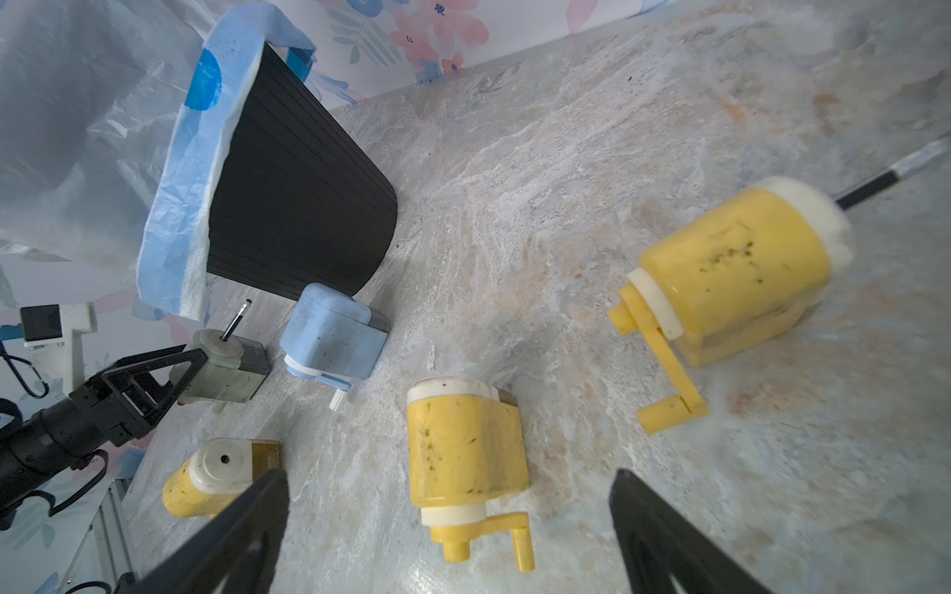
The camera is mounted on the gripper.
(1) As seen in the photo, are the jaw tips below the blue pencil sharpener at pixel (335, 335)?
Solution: Yes
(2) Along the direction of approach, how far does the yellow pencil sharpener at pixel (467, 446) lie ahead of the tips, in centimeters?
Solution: Around 6.1cm
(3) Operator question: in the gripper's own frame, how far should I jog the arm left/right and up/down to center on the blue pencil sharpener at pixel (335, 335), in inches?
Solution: 4.2in to the left, then 2.7in down
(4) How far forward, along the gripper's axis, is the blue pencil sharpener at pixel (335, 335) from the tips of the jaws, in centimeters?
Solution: Around 18.1cm
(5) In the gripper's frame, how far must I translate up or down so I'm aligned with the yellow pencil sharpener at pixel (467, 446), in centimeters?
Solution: 5.5cm down
